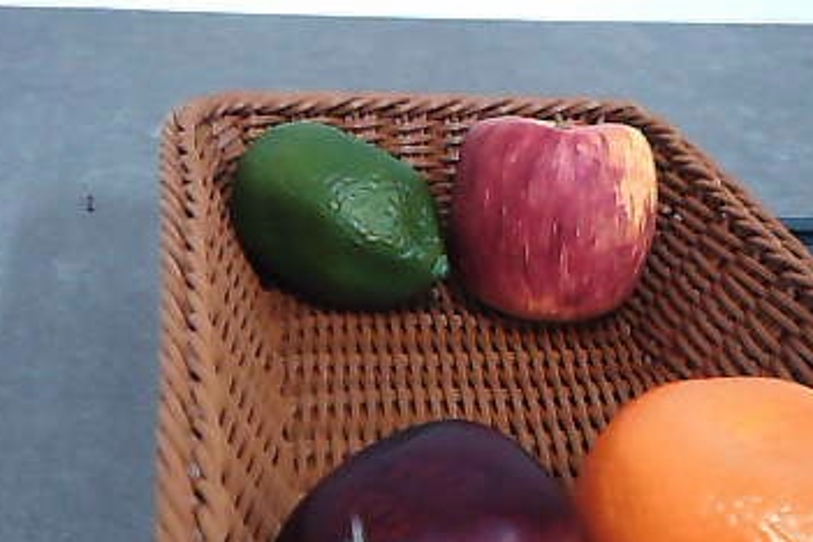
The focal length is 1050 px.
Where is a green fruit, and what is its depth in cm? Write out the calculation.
Location: (332, 214)
Endpoints: (237, 169), (445, 273)
Span in the image = sqrt((445 - 237)**2 + (273 - 169)**2) = 233 px
Physical span ~ 8.1 cm
Depth = focal length * physical span / span in the image = 1050 * 8.1 / 233 = 36.5 cm
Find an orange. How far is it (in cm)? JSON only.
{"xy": [758, 519], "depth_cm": 21.7}
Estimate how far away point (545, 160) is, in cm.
34.0
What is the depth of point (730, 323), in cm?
33.6
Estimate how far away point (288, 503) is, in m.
0.28
